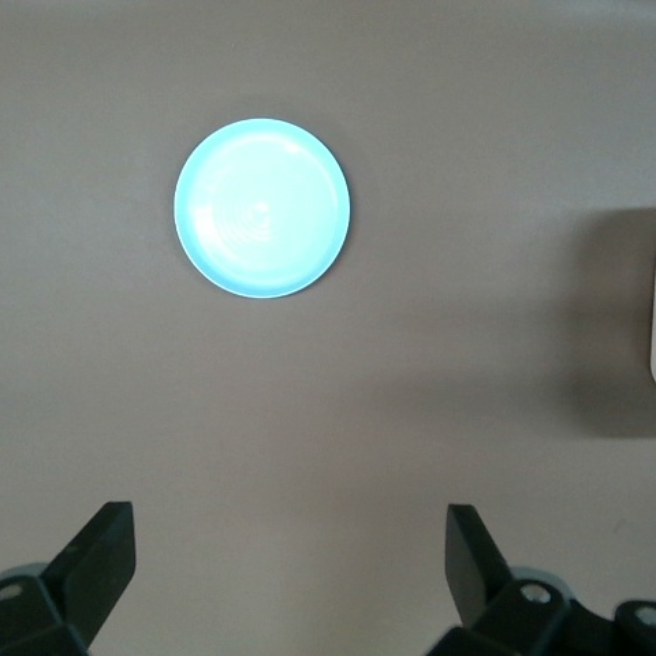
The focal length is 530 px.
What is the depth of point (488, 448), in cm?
60.7
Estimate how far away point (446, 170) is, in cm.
56.6
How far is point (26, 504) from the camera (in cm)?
62.6
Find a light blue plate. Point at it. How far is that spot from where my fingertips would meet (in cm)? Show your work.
Where the fingertips would meet: pixel (289, 534), depth ≈ 16.4 cm
Light blue plate: pixel (261, 192), depth ≈ 56.8 cm
Ahead = object depth − fingertip depth = 56.8 − 16.4 = 40.4 cm
Right of the fingertips ≈ -5.5 cm
Down from the fingertips ≈ -21.4 cm
Straight-line distance = √(ahead² + right² + down²) = √(40.4² + (-5.5)² + (-21.4)²) = 46.0 cm
